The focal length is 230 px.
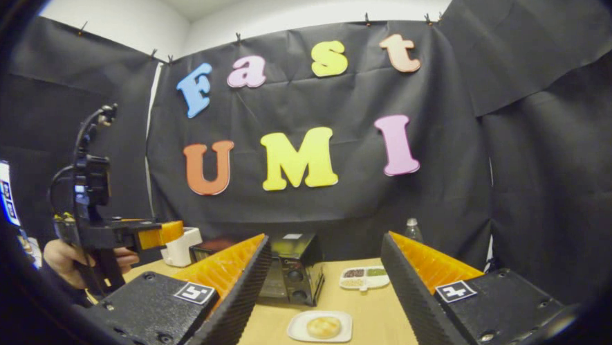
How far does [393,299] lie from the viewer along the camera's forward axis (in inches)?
18.34

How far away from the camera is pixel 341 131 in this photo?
39.47 inches

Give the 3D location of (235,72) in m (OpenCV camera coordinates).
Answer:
(-0.421, -0.637, 1.102)

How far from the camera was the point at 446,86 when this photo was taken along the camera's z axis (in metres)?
0.889

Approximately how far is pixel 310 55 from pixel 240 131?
60.7 cm

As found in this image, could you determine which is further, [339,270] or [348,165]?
[348,165]

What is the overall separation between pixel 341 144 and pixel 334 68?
472 millimetres

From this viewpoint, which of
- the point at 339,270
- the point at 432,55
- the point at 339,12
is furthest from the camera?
the point at 339,12

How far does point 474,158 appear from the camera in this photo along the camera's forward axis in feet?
2.697

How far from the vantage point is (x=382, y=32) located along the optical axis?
3.282 feet

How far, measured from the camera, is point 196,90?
3.601ft

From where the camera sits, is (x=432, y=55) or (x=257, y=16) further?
(x=257, y=16)

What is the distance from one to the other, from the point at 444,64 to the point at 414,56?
7.12 inches

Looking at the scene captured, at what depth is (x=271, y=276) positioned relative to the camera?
0.508m

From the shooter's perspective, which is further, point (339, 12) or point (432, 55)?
point (339, 12)

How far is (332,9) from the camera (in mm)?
1110

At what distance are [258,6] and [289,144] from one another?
1350 mm

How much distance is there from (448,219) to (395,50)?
104.5cm

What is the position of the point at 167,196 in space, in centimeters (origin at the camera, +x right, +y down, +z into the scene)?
(-79.4, 17.6, 107.4)

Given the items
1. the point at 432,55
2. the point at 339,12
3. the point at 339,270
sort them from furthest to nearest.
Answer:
the point at 339,12 > the point at 432,55 > the point at 339,270

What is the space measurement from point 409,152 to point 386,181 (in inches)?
7.12

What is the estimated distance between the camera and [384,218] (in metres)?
0.915

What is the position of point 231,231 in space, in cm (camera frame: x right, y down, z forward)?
(-38.0, 34.1, 103.8)
